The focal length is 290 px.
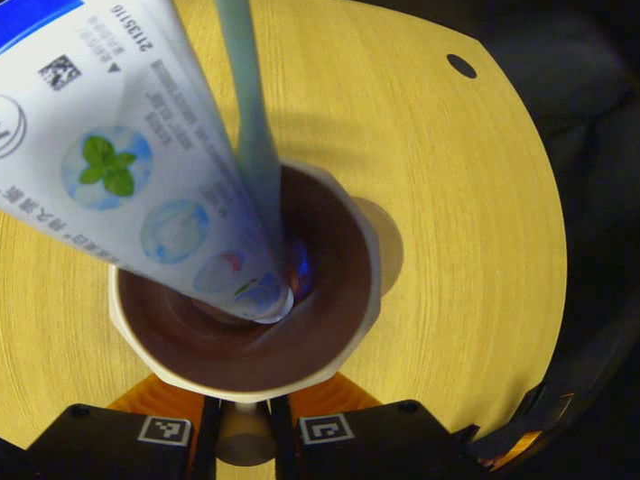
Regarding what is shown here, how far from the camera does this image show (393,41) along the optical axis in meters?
0.364

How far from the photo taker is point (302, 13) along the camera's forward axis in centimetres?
31.7

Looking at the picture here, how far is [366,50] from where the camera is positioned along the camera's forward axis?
342 mm

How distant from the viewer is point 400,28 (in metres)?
0.380

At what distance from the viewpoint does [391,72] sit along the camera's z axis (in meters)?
0.349

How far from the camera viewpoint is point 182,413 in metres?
0.065

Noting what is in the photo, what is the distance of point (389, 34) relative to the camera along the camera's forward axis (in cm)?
36.6
